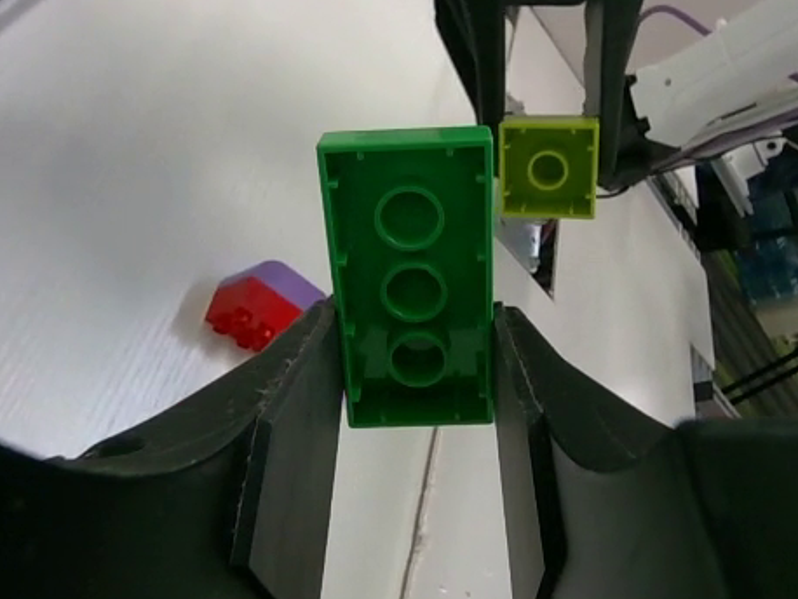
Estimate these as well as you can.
For a two-finger grasp, how wide is the long dark green lego located at 405,192? Tell me briefly.
0.032 m or so.
Which one is less deep in the scene, the yellow-green brick located at 549,152 or the long dark green lego located at 405,192? Tell me briefly.
I'd say the long dark green lego.
